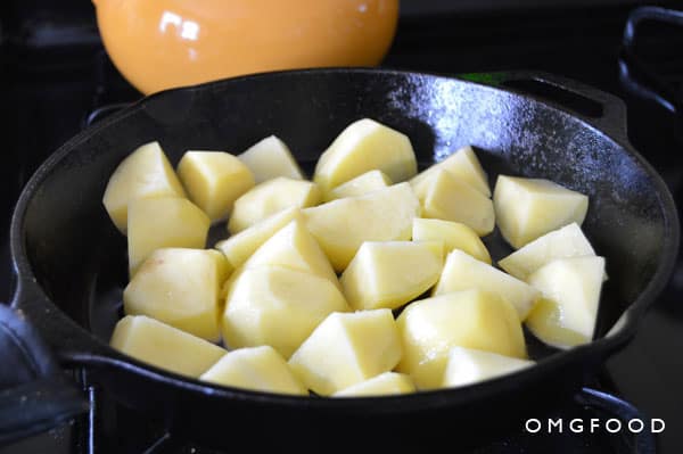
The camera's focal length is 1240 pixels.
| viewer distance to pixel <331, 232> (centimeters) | 54.0 |
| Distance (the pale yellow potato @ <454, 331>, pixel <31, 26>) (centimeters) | 36.8 |
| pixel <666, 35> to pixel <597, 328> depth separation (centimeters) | 24.9 |
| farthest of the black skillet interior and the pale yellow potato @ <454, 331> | black skillet interior |
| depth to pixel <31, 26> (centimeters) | 71.8 |
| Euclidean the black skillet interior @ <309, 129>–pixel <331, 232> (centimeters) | 9.6 |
